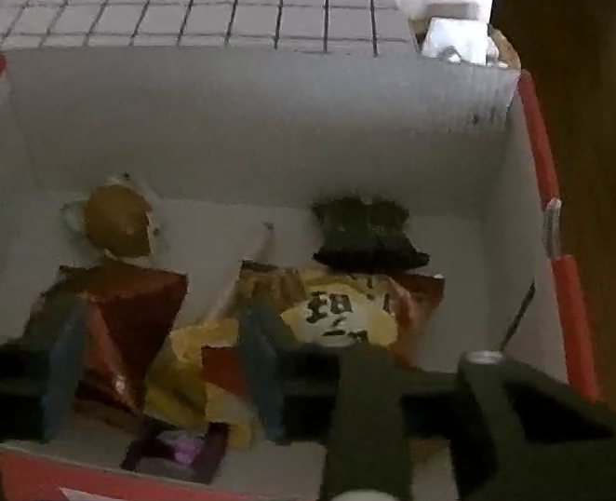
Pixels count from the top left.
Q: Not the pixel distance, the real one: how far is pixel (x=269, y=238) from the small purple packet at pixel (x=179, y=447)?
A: Roughly 0.140 m
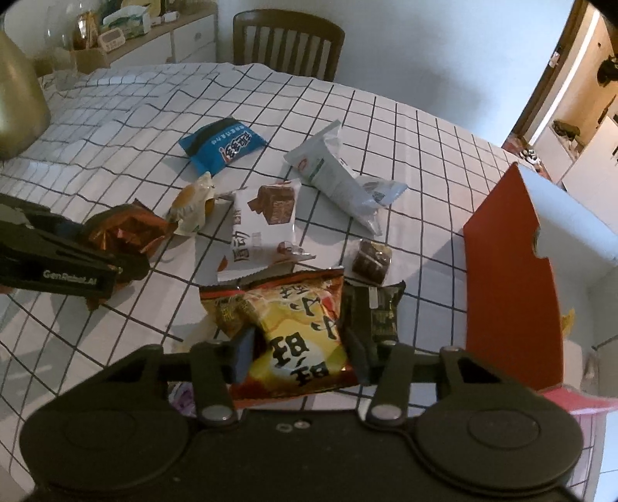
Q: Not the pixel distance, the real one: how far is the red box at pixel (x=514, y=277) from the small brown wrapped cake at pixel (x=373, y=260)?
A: Roughly 0.123 m
